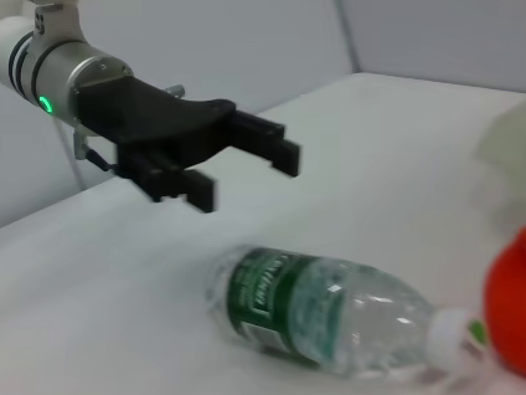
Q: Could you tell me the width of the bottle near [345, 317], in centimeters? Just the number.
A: 6.0
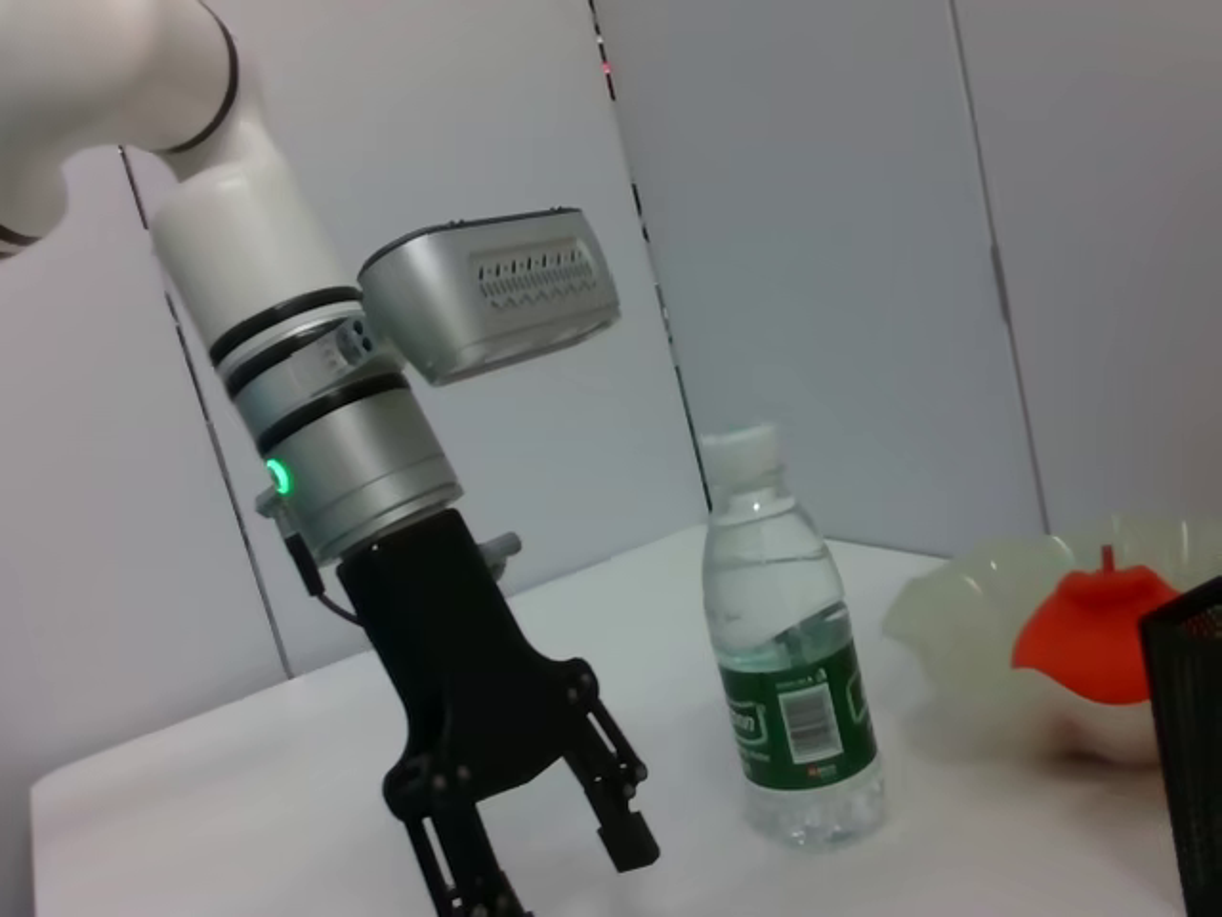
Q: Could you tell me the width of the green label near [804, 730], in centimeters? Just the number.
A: 5.7
